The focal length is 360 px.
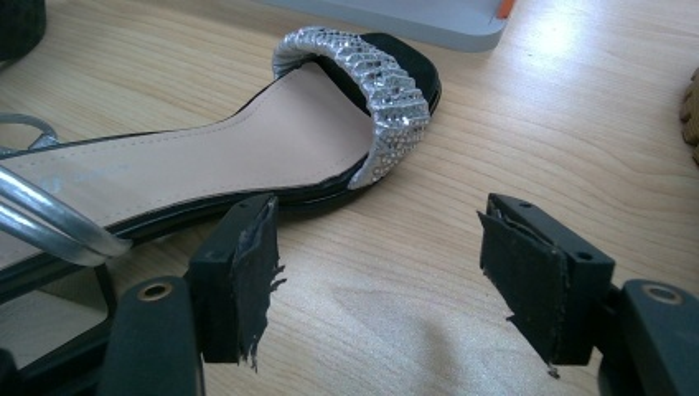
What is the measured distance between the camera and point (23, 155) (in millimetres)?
119

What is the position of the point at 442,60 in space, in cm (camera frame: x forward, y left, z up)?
(23.3, -6.1, 8.9)

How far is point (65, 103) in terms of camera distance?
209 millimetres

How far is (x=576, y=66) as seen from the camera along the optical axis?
22.8 cm

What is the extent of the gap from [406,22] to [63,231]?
23.0 cm

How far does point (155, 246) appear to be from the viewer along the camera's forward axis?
0.494 ft

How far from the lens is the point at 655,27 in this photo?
25.7 cm

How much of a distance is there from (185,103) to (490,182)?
174 millimetres

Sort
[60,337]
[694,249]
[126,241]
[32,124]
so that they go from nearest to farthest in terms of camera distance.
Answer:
[126,241], [60,337], [694,249], [32,124]

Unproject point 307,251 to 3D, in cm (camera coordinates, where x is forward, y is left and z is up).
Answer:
(14.9, 1.7, -2.3)

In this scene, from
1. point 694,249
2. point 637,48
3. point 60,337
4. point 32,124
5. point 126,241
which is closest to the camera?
point 126,241

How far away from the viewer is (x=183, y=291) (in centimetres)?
6.3

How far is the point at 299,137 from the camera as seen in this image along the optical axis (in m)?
0.165

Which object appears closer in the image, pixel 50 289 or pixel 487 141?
pixel 50 289

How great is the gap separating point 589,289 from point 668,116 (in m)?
0.198

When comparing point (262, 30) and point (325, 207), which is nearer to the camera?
point (325, 207)

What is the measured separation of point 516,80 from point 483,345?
165mm

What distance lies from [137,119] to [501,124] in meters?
0.202

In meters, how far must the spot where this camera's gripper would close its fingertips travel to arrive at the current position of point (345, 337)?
0.048

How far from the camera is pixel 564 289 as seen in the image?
6.9 cm

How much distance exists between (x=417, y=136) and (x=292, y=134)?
5.7 centimetres

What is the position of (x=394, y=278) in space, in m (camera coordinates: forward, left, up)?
(0.142, -0.018, -0.032)

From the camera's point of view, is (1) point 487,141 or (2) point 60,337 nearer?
(2) point 60,337

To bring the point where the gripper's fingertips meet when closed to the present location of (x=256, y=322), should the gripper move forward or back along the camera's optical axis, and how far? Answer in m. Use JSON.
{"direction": "back", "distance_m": 0.034}

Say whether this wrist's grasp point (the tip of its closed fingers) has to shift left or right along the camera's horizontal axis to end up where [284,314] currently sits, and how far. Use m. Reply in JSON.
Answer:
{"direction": "left", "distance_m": 0.033}

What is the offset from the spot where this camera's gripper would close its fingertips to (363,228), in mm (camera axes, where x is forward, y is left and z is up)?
(44, 2, -7)

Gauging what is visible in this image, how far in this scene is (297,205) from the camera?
14.7cm
